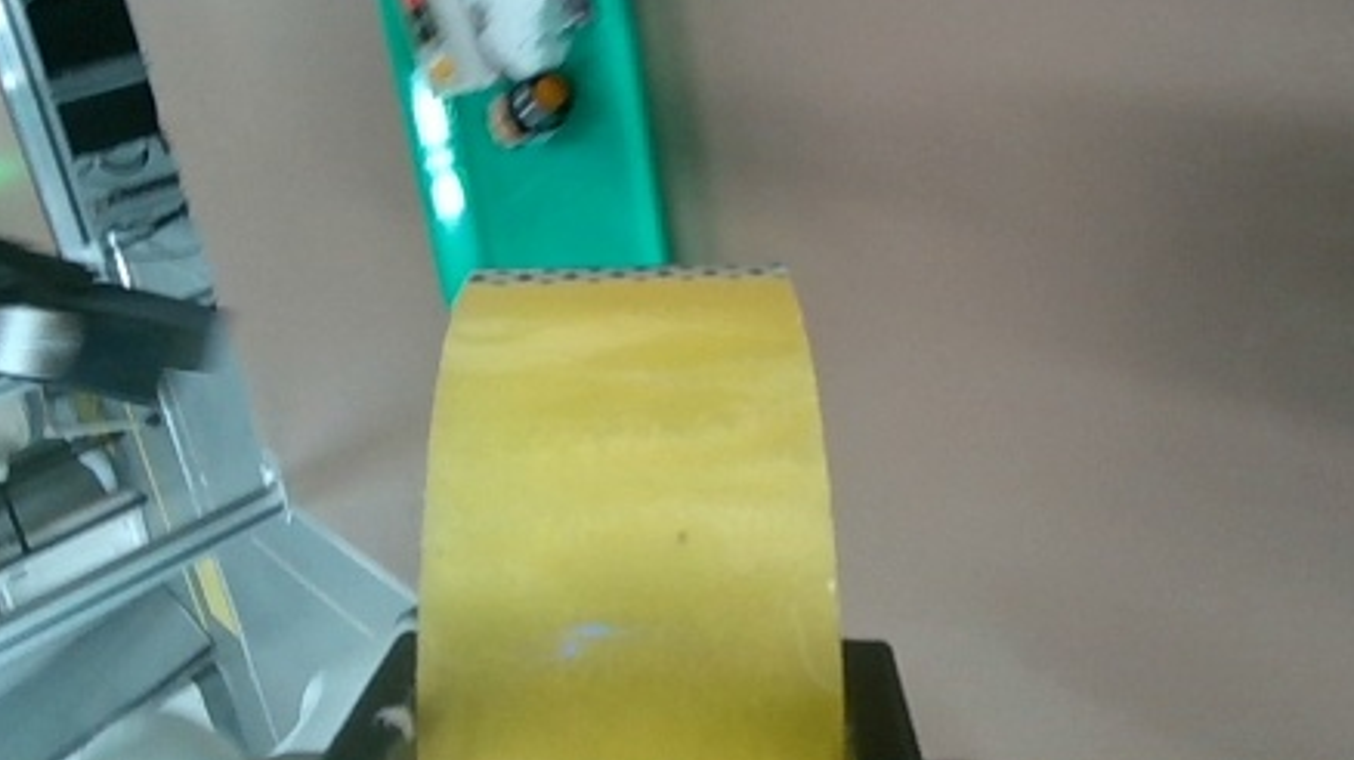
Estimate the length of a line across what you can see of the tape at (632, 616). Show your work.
True size ≈ 4.9 cm
Edge pixels: (421, 637), (836, 637)
Size in pixels = 836 - 421 = 415 px
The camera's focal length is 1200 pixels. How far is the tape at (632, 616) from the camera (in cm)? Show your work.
Distance = focal length · true size / size in pixels = 1200 · 4.9 / 415 = 14.2 cm
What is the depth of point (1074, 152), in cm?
54.3
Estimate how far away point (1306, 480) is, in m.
0.519
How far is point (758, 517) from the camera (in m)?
0.145
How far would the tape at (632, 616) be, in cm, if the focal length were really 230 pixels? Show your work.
Distance = focal length · true size / size in pixels = 230 · 4.9 / 415 = 2.7 cm
